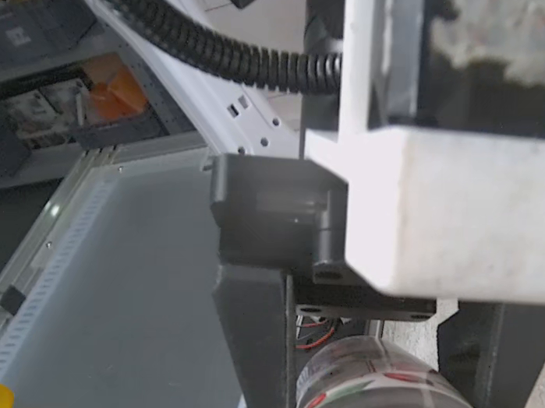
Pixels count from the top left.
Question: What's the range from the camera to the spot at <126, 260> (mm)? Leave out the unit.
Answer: 752

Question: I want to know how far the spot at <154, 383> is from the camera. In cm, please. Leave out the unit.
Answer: 56.6

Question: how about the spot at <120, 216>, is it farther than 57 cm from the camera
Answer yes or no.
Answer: yes

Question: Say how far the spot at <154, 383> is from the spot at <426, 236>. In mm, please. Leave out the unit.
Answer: 553

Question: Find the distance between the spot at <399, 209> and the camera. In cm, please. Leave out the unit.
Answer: 6.2

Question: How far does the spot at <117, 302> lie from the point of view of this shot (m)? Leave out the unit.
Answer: 0.696

